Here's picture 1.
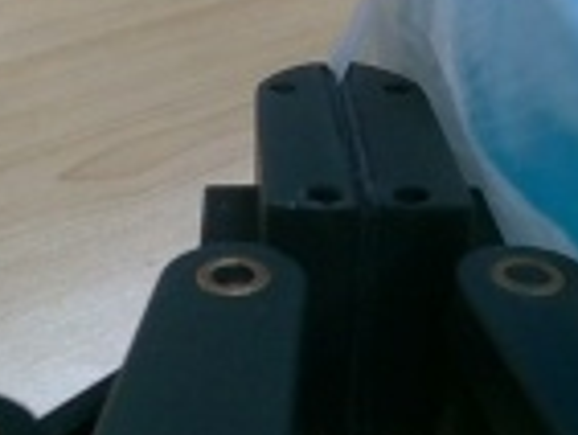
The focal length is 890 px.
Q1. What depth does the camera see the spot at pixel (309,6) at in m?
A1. Around 0.348 metres.

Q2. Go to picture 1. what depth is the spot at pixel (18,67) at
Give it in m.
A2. Around 0.285 metres.

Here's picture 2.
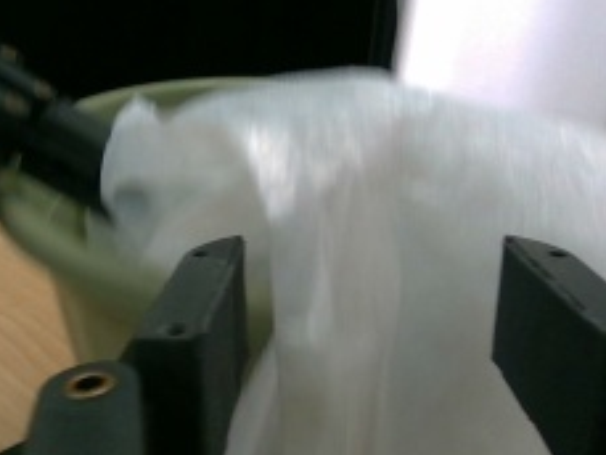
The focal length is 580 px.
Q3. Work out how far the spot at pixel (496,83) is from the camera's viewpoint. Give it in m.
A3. Around 1.789 metres.

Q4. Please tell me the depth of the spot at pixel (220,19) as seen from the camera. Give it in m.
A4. Around 1.560 metres.

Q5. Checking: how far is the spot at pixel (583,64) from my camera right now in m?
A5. Around 1.631 metres.

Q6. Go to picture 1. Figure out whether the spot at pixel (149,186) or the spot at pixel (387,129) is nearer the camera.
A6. The spot at pixel (387,129).

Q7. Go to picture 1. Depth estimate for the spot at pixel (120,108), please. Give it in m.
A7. Around 0.291 metres.

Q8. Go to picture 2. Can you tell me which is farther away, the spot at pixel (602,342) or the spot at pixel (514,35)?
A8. The spot at pixel (514,35).

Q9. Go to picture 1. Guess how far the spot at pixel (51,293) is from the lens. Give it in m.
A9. Around 0.249 metres.

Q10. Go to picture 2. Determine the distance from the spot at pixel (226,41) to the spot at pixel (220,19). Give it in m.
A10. Around 0.058 metres.

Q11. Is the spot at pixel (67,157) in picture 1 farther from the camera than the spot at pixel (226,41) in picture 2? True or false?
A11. False.

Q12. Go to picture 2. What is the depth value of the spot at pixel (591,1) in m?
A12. Around 1.570 metres.

